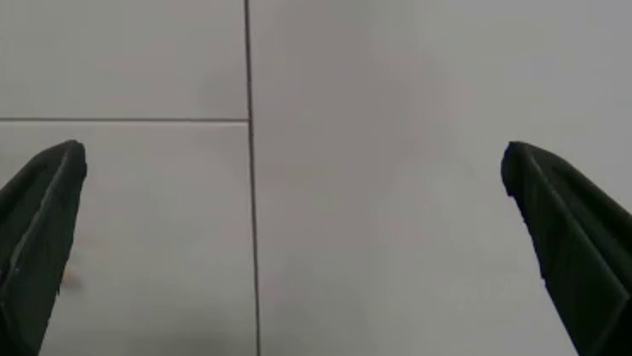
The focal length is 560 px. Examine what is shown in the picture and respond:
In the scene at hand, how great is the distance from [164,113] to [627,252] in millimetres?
259

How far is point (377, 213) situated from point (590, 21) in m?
0.17

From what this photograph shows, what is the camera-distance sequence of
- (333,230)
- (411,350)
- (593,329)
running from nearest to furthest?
1. (593,329)
2. (333,230)
3. (411,350)

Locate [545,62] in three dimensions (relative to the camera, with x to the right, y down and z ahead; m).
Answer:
(0.119, -0.060, 0.302)

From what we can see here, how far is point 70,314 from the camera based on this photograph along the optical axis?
1.479 feet

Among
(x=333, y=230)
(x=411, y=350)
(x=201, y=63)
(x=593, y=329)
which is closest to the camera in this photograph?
(x=593, y=329)

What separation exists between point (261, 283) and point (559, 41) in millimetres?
259

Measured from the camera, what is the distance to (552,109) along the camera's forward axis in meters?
0.33

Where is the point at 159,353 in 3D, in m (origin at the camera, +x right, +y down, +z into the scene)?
(-0.142, 0.159, 0.497)

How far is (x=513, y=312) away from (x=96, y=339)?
1.163 feet

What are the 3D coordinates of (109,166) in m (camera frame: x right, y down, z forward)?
(-0.128, -0.007, 0.336)

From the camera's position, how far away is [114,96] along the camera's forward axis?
0.30 metres

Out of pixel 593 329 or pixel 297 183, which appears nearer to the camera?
pixel 593 329

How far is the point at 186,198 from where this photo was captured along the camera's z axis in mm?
360

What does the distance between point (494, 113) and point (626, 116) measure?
7.4 centimetres

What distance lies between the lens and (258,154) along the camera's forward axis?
33.6 cm

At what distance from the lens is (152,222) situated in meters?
0.37

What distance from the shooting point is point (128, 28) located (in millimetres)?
270

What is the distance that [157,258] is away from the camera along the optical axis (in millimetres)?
401

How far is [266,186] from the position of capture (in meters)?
0.36

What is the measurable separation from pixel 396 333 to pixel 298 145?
22.4 centimetres

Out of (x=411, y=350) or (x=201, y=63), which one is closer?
(x=201, y=63)
